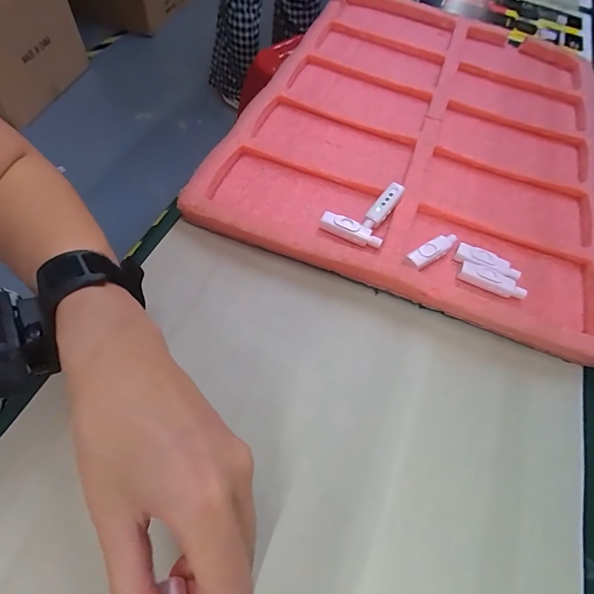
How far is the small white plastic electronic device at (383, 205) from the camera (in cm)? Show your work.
Edges: (400, 184), (367, 227)
Actual span: about 5.0 cm
Span in the image = sqrt((400 - 367)^2 + (227 - 184)^2) = 54 px
Focal length: about 370 px
Depth = focal length * actual span / span in the image = 370 * 5.0 / 54 = 34.3 cm
